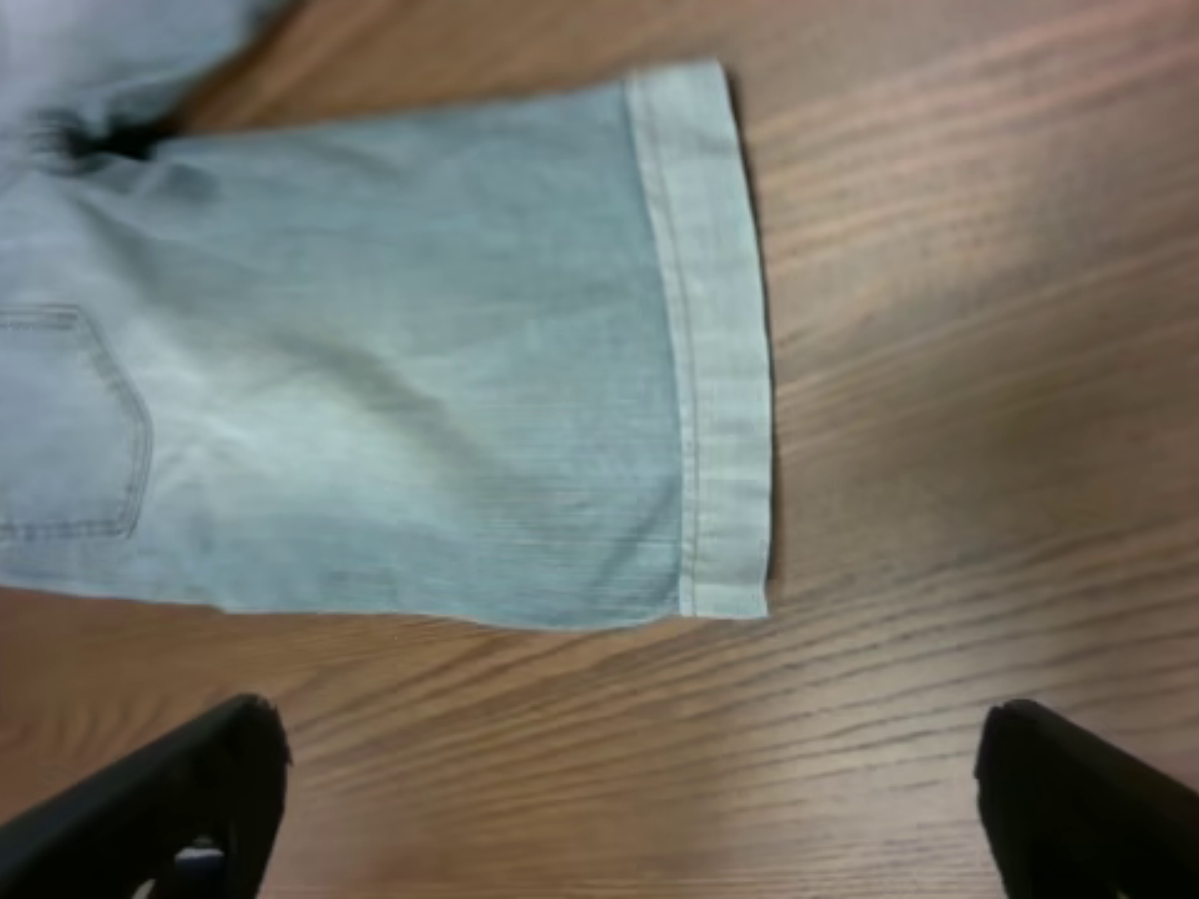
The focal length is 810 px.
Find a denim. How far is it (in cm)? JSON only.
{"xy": [333, 365], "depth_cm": 36.3}
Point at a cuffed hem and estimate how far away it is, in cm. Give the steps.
Position in the image: (678, 98)
Edge pixels: (683, 66), (737, 618)
Size in the image = √((737 − 683)² + (618 − 66)²) = 555 px
Physical size ≈ 19.9 cm
Distance = focal length × physical size / size in the image = 810 × 19.9 / 555 = 29.0 cm
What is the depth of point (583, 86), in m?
0.298
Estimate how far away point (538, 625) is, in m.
0.347
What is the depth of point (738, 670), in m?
0.323
